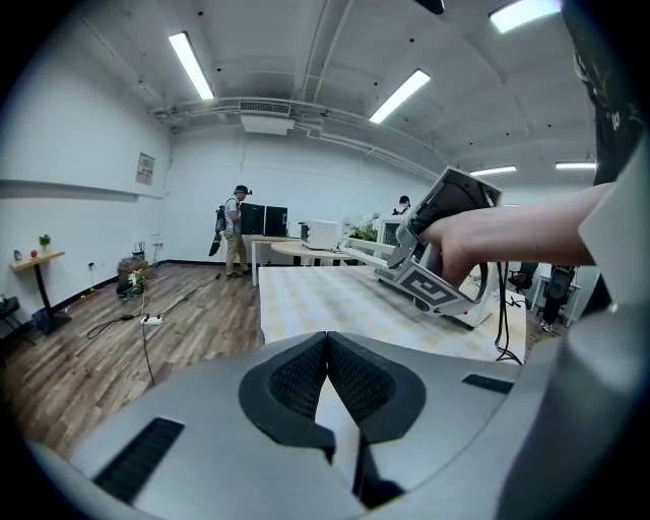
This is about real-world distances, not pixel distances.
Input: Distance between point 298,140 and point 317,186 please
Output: 1.22 metres
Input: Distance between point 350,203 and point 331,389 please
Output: 3.95 metres
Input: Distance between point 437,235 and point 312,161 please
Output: 3.90 metres
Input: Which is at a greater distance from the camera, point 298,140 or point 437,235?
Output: point 298,140
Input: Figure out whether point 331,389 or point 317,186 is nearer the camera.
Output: point 331,389
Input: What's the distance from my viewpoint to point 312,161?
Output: 3.30 metres
